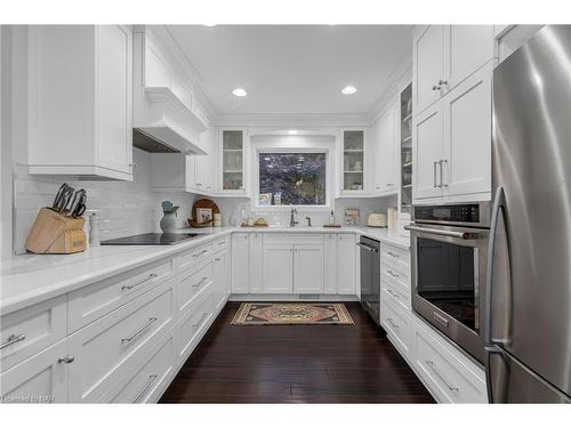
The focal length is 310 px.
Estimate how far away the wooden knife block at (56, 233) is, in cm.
156.0
